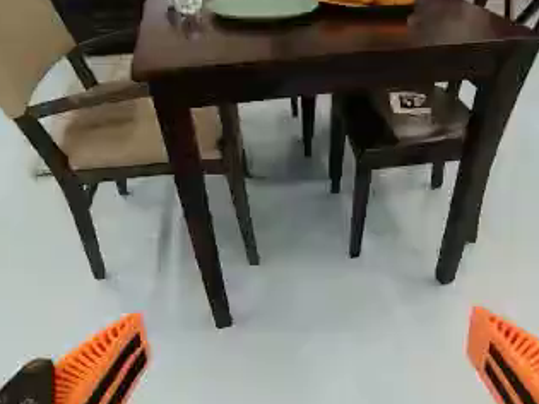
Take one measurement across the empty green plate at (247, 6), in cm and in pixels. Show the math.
Actual size ≈ 25.4 cm
Edge pixels: (204, 6), (319, 6)
Apparent size = 319 − 204 = 115 px
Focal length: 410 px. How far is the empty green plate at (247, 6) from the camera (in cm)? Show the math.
Distance from the camera = focal length × actual size ÷ apparent size = 410 × 25.4 ÷ 115 = 90.6 cm
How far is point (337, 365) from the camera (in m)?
1.033
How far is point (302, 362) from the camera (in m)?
1.039
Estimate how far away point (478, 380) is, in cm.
100.9
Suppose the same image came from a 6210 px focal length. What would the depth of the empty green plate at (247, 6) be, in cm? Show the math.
Distance from the camera = focal length × actual size ÷ apparent size = 6210 × 25.4 ÷ 115 = 1371.6 cm
